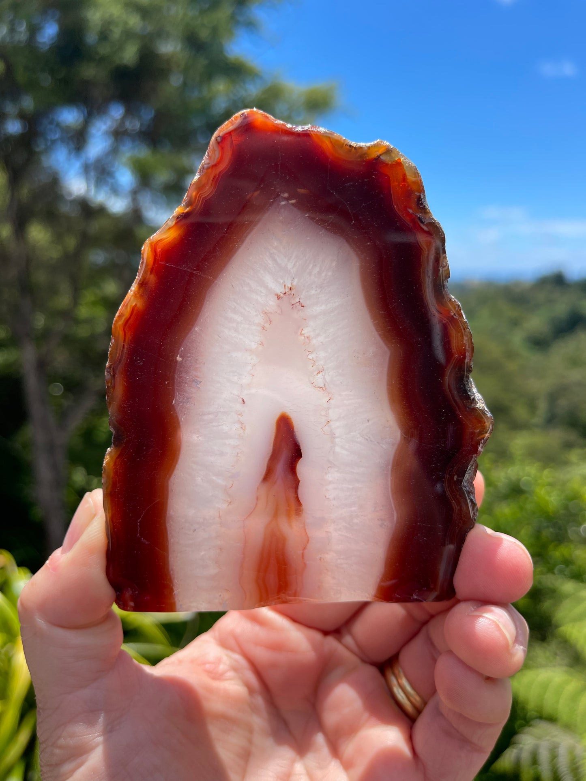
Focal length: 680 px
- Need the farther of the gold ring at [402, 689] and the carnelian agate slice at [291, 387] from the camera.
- The gold ring.
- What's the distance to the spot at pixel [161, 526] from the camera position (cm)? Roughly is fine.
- ~13 centimetres.
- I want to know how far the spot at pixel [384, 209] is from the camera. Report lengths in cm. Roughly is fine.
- ~12 centimetres.
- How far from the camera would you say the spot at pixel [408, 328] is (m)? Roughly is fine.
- ~0.13 metres.
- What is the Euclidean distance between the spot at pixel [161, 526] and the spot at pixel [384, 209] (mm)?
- ~72 millimetres.
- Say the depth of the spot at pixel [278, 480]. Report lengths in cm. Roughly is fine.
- ~13 centimetres.
